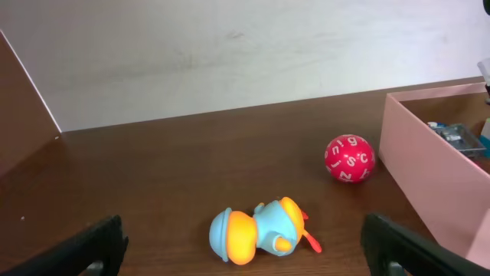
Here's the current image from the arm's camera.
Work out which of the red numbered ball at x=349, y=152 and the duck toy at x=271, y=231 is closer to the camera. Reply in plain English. Of the red numbered ball at x=349, y=152 and the duck toy at x=271, y=231, the shallower in depth is the duck toy.
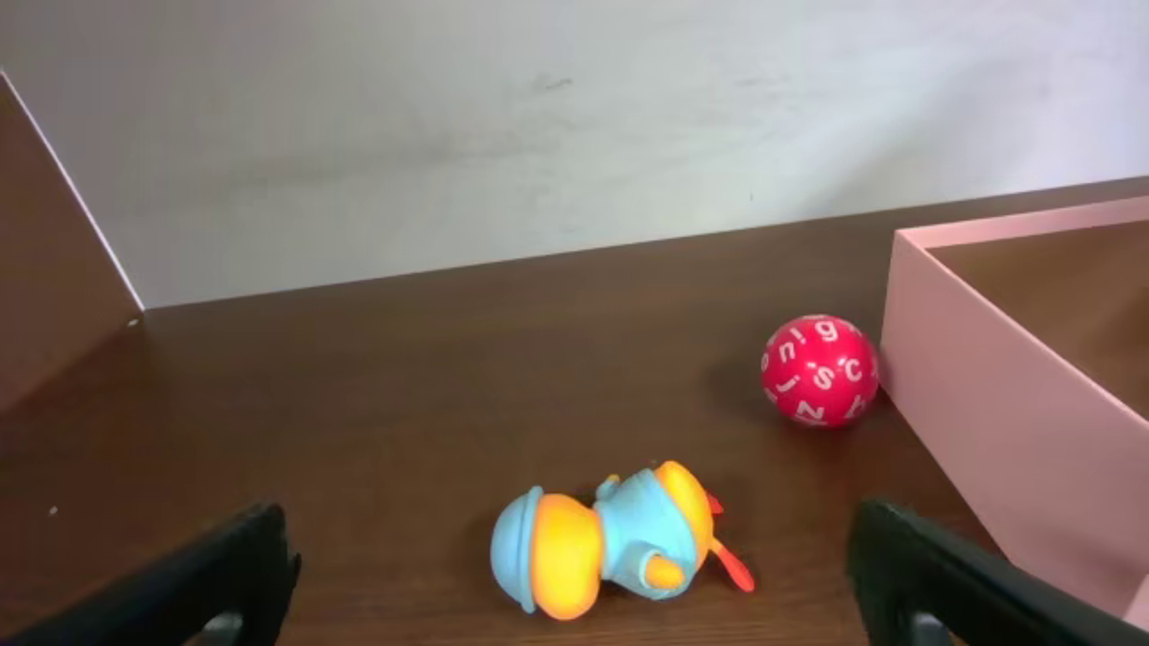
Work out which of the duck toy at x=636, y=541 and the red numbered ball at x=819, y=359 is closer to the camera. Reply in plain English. Of the duck toy at x=636, y=541 and the red numbered ball at x=819, y=359, the shallower in depth is the duck toy.
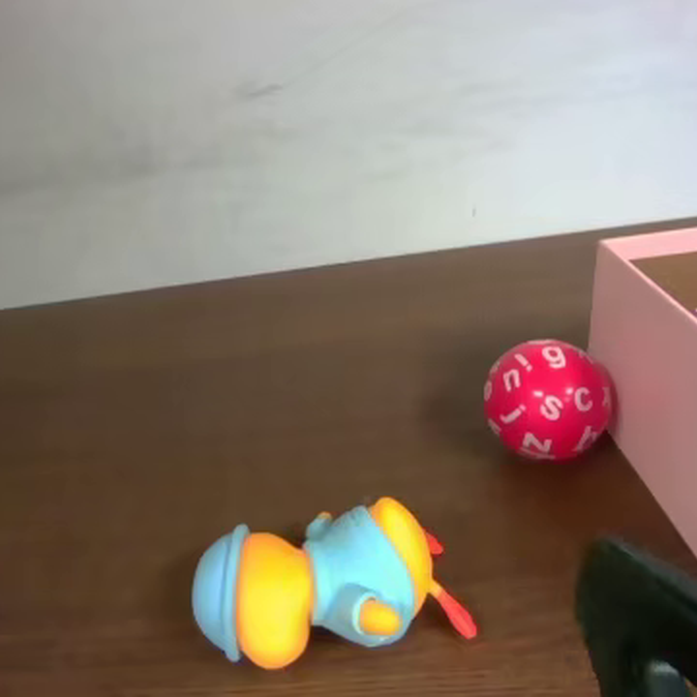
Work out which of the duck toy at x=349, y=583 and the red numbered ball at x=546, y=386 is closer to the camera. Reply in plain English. Of the duck toy at x=349, y=583 and the red numbered ball at x=546, y=386, the shallower in depth is the duck toy.
